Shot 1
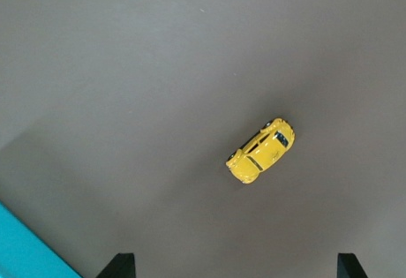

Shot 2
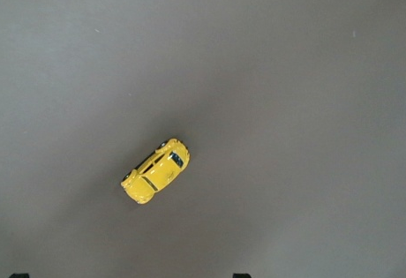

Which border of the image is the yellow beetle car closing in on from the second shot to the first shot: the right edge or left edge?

right edge

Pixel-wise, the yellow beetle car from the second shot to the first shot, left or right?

right

